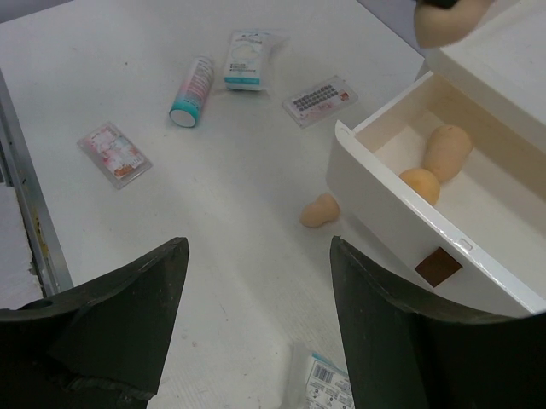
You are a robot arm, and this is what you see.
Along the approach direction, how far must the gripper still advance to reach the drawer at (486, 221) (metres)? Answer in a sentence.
The drawer at (486, 221) lies ahead of the gripper tips, along the gripper axis, by 0.102 metres.
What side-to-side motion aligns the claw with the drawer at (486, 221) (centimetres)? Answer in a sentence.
The side-to-side move that centers the gripper on the drawer at (486, 221) is 20.0 centimetres to the right.
